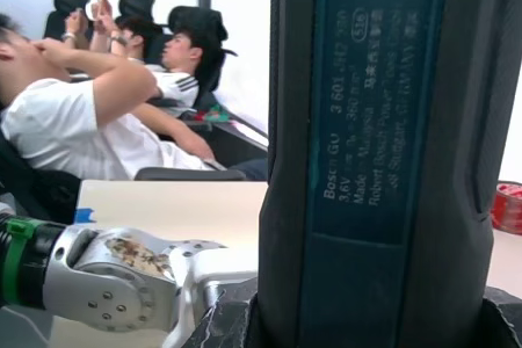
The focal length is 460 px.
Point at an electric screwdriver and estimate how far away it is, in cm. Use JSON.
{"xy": [394, 58], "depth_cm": 5.6}
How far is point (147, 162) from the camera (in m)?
1.190
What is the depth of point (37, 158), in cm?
99.9
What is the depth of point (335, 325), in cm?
6.6
